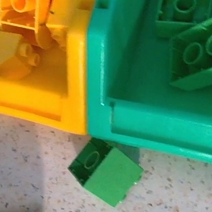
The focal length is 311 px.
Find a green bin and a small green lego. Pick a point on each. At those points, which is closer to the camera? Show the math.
Green bin: at (199, 129), depth ≈ 16.2 cm
Small green lego: at (105, 172), depth ≈ 18.7 cm
Comparison: 16.2 < 18.7
Closer to the camera: green bin
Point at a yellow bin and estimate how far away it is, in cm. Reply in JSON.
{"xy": [9, 89], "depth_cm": 19.8}
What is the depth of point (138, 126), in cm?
17.5
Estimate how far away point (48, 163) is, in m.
0.230
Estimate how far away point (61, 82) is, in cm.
23.5
